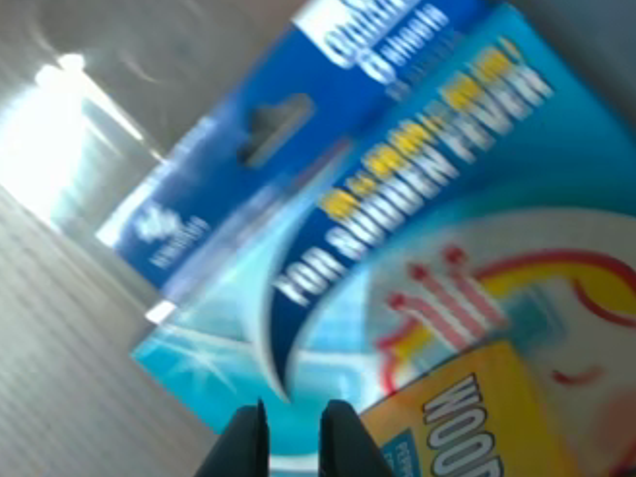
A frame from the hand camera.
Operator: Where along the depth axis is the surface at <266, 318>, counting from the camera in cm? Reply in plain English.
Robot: The distance from the camera to the surface at <266, 318> is 12.8 cm.
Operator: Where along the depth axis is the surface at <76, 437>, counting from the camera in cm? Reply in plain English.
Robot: The distance from the camera to the surface at <76, 437> is 17.2 cm.
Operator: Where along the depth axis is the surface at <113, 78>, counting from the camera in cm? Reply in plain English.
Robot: The distance from the camera to the surface at <113, 78> is 14.3 cm.
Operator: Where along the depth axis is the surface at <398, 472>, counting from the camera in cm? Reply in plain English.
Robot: The distance from the camera to the surface at <398, 472> is 11.1 cm.
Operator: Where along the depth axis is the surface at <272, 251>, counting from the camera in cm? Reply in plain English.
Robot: The distance from the camera to the surface at <272, 251> is 12.3 cm.
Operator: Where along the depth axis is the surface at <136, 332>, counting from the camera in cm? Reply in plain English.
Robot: The distance from the camera to the surface at <136, 332> is 16.2 cm.
